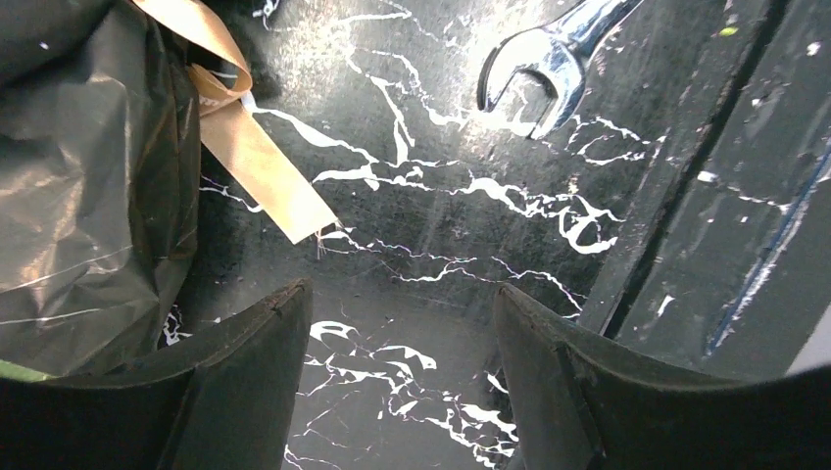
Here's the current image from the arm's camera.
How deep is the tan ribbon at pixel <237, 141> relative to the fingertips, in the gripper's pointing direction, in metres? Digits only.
0.081
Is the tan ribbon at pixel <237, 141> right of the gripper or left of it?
left
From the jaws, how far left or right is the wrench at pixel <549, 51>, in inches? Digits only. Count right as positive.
+2.7
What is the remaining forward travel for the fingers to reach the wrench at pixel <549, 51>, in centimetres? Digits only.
10.8
